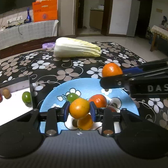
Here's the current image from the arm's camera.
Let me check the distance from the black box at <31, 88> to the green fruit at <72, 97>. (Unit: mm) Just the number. 102
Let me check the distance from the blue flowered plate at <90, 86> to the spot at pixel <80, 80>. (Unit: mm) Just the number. 32
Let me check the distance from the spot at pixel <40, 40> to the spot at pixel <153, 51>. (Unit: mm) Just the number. 2902
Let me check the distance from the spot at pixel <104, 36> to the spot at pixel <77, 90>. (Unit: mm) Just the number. 2601
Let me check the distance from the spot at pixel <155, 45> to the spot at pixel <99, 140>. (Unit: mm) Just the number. 3231
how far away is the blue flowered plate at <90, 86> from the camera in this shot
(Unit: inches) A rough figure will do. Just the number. 10
